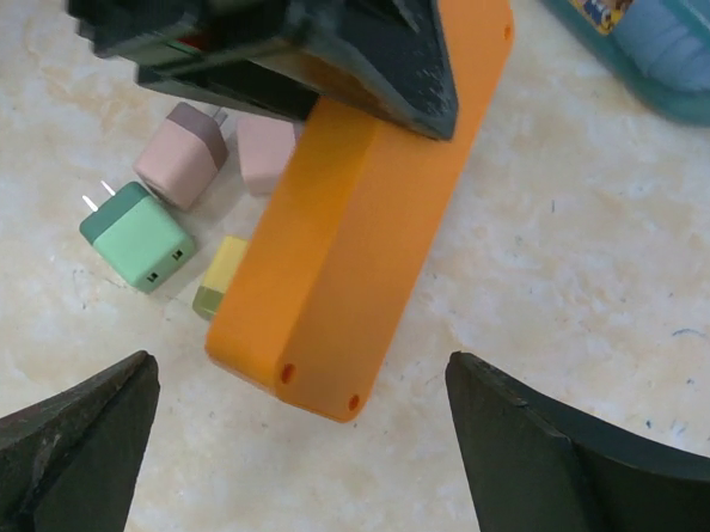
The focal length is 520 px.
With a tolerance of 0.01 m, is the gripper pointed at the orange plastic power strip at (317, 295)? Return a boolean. false
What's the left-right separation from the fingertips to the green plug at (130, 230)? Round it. The left/right displacement of the green plug at (130, 230) relative to the tool tip is 9 cm to the left.
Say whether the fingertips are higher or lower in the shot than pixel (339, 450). In the shot, the fingertips appear higher than pixel (339, 450).
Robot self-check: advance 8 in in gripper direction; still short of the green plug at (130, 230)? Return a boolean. false
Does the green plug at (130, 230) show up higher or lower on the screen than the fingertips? The green plug at (130, 230) is higher in the image.
